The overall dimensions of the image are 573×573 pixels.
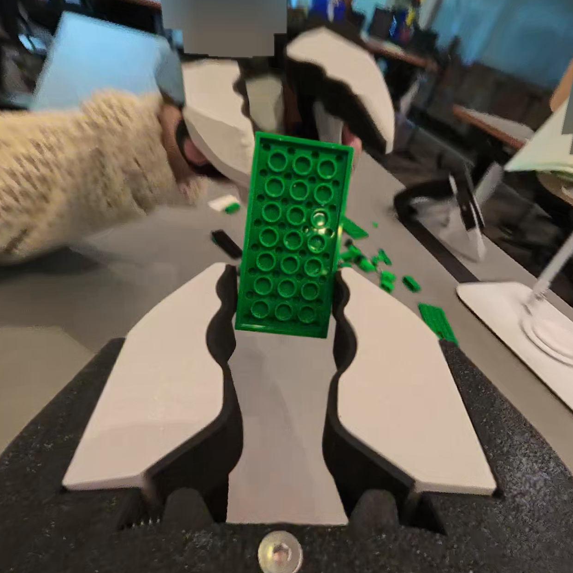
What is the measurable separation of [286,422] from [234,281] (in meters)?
0.187

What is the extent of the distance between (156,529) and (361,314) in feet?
0.225

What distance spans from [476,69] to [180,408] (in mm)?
5832

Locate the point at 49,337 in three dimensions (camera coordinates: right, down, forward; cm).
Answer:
(-18.0, 4.0, 27.9)

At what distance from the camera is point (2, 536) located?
5.3 cm

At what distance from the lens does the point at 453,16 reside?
490.2cm

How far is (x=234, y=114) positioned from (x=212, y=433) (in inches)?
4.81

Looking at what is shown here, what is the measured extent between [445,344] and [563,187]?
1.504 ft

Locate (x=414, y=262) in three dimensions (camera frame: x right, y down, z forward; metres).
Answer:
(0.185, -0.032, 0.540)

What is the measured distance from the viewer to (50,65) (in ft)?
2.730

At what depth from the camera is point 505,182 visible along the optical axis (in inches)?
164.96

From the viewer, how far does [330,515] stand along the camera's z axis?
0.768 feet

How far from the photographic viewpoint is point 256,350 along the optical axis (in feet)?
1.069

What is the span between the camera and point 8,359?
0.256 meters

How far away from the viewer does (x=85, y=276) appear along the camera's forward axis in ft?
1.108

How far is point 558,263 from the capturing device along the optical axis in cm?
48.1

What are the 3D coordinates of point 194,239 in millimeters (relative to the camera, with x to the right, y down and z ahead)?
(-107, -53, 432)
